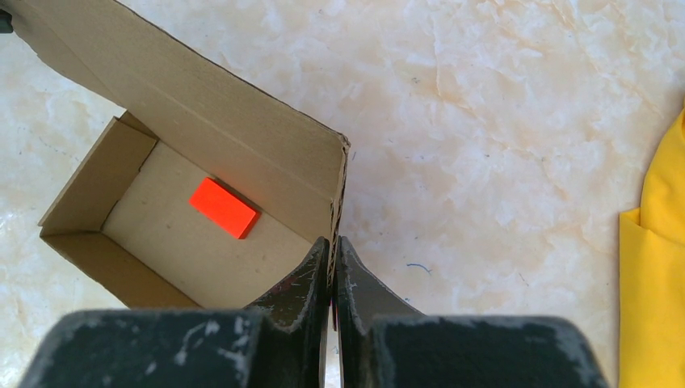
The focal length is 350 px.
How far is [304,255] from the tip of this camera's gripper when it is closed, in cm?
12.6

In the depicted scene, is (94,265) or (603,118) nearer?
(94,265)

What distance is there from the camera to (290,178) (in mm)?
170

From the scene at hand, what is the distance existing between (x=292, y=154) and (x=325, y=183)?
19 mm

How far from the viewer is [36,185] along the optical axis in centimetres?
28.5

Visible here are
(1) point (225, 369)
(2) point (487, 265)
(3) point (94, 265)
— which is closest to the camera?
(1) point (225, 369)

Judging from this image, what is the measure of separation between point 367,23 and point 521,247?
0.747 ft

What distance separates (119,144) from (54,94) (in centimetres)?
10.3

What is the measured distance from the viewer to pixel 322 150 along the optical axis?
0.414 feet

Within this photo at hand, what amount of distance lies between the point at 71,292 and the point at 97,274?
0.238 feet

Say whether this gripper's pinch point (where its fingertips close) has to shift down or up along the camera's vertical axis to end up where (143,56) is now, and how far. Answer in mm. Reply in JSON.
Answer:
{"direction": "up", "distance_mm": 78}

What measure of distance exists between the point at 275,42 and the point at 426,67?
13.0cm

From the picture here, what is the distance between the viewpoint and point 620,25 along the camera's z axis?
30.0 centimetres

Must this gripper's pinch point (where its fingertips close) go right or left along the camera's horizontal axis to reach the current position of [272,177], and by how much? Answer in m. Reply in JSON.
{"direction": "left", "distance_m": 0.033}

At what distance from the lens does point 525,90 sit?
0.29m

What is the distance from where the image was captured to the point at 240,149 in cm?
17.3

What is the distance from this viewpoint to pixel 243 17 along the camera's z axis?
0.978 feet

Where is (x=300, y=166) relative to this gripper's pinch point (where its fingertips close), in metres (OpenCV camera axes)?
(-0.014, -0.033, 0.001)

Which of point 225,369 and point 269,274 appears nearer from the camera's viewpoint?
point 225,369

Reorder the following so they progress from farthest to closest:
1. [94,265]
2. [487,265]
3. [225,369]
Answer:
[487,265] > [94,265] > [225,369]

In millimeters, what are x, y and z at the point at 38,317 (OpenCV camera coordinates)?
(-244, 97, 276)

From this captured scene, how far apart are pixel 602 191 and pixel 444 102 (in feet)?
0.49

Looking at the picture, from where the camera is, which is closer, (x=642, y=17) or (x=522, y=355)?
(x=522, y=355)

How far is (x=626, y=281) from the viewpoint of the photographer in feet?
0.87

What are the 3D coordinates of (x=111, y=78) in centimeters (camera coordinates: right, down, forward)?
(-12.6, -6.5, 18.9)

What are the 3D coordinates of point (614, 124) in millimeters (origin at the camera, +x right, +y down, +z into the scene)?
(230, -60, 292)

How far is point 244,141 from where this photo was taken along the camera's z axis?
162 millimetres
